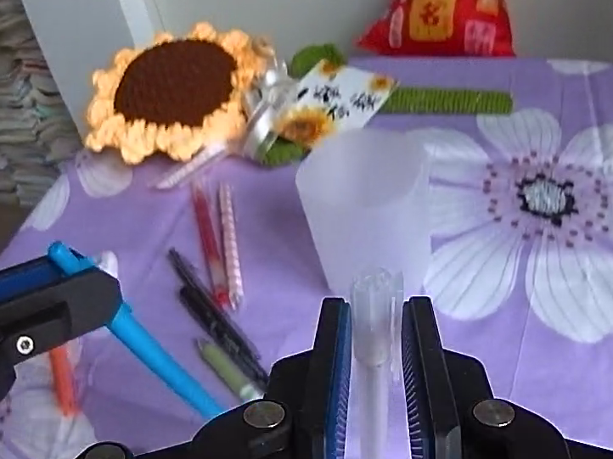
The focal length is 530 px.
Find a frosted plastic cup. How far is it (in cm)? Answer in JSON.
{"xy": [362, 185], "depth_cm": 31.3}
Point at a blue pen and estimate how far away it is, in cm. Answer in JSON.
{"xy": [126, 327], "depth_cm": 15.0}
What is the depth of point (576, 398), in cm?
26.4
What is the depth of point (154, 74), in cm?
45.9
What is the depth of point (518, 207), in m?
0.385
